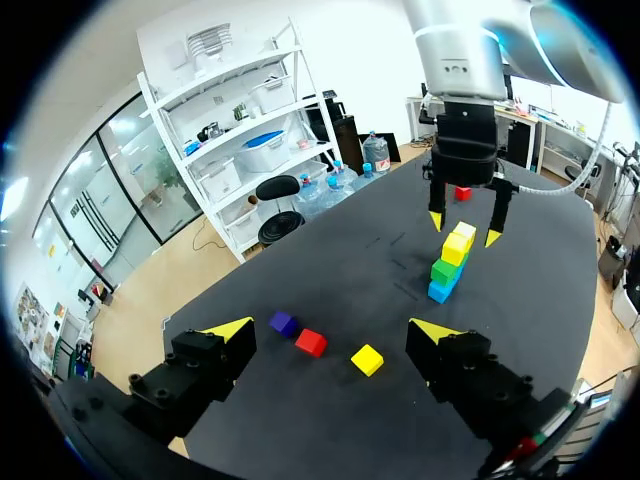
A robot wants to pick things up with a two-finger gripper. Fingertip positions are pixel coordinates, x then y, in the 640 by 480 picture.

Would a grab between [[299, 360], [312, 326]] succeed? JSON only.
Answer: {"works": true}

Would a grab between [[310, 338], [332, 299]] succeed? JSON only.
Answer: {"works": false, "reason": "finger_hits_object"}

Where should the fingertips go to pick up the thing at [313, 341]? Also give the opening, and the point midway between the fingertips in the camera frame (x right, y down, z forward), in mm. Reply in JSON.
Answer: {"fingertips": [[311, 361], [317, 330]], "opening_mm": 52, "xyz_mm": [-23, 153, 291]}

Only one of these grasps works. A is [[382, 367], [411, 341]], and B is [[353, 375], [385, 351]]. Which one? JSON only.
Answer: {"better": "B", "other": "finger_hits_object"}

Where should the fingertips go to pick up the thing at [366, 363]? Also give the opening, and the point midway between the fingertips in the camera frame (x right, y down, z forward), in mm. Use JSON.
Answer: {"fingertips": [[354, 375], [381, 349]], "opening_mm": 52, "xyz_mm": [52, 161, 252]}

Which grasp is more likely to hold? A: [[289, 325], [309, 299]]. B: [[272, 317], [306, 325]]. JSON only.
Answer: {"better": "B", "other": "finger_hits_object"}

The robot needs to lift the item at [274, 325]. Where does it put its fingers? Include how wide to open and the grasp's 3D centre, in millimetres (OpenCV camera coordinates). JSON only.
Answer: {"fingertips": [[282, 348], [291, 307]], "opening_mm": 77, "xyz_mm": [-72, 138, 326]}

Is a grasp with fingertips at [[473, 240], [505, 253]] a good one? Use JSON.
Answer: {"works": false, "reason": "finger_hits_object"}

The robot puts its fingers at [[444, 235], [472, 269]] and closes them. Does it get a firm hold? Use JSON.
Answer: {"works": true}

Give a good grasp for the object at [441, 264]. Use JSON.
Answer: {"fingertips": [[438, 249], [468, 264]]}

